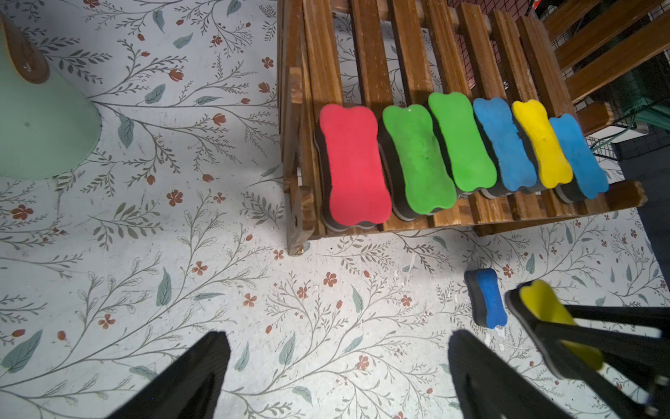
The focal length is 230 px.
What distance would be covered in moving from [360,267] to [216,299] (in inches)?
6.57

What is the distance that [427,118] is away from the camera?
6.19 inches

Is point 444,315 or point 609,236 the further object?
point 609,236

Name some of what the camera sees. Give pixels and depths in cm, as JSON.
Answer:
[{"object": "brown slatted shelf", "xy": [405, 54], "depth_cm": 19.5}, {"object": "yellow eraser", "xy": [548, 304], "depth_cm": 19.1}, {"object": "blue eraser", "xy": [488, 296], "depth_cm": 30.9}]

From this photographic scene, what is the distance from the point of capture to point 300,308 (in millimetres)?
268

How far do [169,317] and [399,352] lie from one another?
0.841 ft

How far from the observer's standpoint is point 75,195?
9.40 inches

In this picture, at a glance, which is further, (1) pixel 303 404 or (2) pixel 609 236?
(2) pixel 609 236

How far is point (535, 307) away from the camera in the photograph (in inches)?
7.50

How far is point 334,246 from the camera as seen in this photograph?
29.5 cm

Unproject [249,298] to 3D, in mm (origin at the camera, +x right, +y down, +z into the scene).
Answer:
(-93, 91, 258)

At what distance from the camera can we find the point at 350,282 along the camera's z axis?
11.38 inches

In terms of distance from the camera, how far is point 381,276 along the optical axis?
301mm

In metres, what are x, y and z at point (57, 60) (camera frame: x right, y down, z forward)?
(-0.312, -0.157, 0.264)

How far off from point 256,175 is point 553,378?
485mm

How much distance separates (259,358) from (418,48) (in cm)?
31.7

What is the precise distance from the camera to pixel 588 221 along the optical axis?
427 mm
